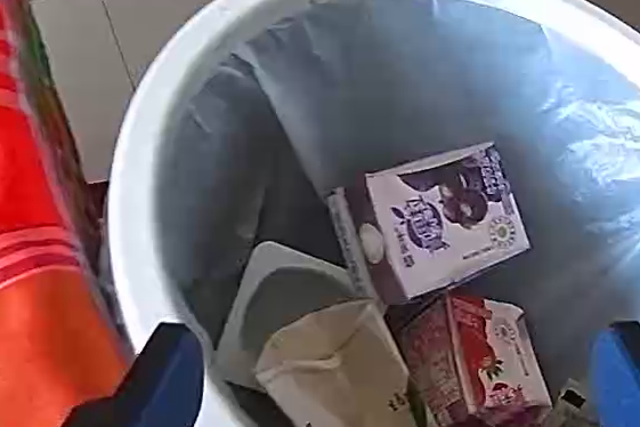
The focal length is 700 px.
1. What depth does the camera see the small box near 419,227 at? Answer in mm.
277 mm
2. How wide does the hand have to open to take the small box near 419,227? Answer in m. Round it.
0.05 m
